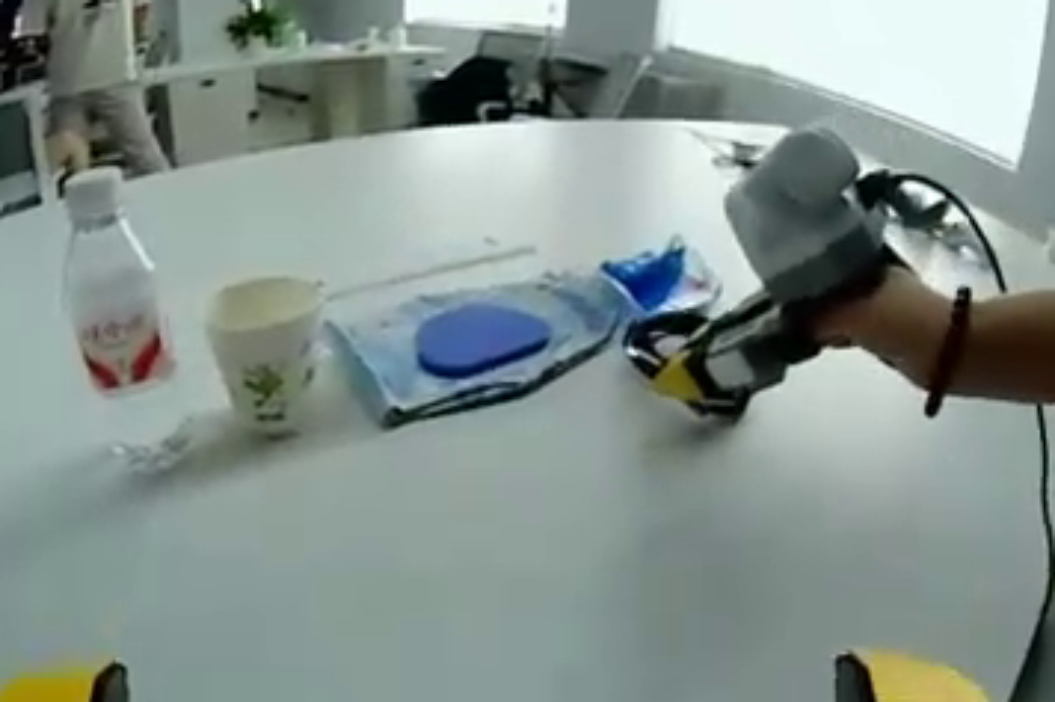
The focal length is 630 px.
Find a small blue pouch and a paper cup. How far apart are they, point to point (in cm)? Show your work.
Small blue pouch: pixel (647, 273), depth ≈ 53.5 cm
Paper cup: pixel (265, 348), depth ≈ 33.3 cm
Difference across the image ≈ 28.6 cm
Depth difference = 53.5 - 33.3 = 20.2 cm
Total distance = sqrt(difference across the image^2 + depth difference^2) = sqrt(28.6^2 + 20.2^2) = 35.0 cm
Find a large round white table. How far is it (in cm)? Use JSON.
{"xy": [431, 561], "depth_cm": 30.4}
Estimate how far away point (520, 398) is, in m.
0.42
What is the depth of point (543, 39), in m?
2.57
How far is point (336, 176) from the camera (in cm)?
84.4
